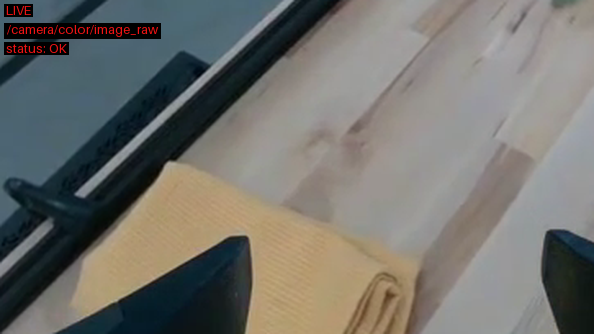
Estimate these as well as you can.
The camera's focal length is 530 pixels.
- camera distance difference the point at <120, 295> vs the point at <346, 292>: 4.5 centimetres
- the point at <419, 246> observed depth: 35.2 centimetres
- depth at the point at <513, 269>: 33.1 centimetres
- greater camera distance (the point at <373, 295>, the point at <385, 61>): the point at <385, 61>
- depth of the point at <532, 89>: 39.7 centimetres
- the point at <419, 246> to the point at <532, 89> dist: 15.8 centimetres
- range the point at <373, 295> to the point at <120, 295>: 15.9 centimetres
